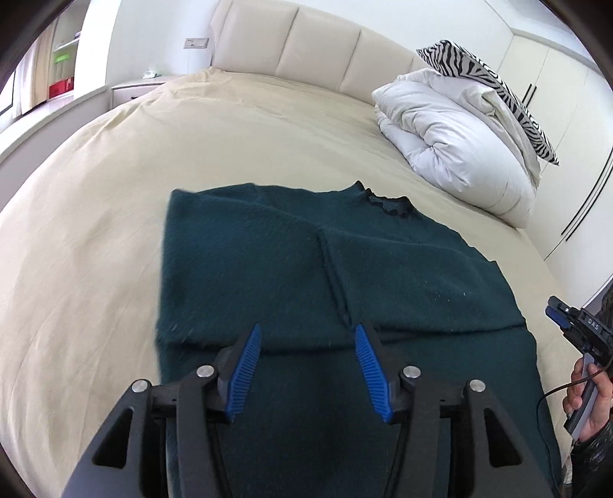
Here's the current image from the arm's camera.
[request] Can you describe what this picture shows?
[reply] A dark green long-sleeved top lies partly folded on a bed with a cream sheet, with a blue-tipped gripper in front and a hand holding a similar one at the right.
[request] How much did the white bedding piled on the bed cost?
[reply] Can't tell from a photo.
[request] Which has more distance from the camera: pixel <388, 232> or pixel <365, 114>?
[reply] Pixel <365, 114>
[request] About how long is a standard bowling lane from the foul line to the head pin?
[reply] About 18 metres (60 feet).
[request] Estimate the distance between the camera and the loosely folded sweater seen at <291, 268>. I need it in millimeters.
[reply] 173 millimeters
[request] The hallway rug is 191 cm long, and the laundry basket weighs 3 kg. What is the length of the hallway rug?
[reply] The hallway rug is 191 cm long.
